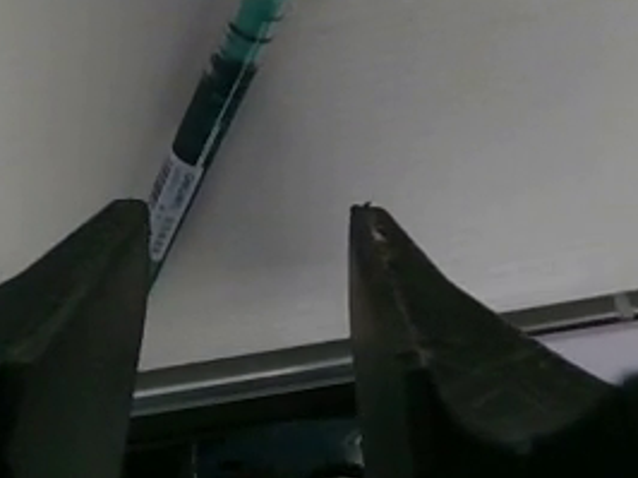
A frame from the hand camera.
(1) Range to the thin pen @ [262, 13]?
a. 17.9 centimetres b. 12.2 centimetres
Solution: a
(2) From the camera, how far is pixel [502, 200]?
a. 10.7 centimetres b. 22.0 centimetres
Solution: b
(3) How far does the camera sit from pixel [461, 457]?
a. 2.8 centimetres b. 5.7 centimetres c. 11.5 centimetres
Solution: b
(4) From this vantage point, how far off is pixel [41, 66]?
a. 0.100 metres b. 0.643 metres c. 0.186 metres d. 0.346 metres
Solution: c
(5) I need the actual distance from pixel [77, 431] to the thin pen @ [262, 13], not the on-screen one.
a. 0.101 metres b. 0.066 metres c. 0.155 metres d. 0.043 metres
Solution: a
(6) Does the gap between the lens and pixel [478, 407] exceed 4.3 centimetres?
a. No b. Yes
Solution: b
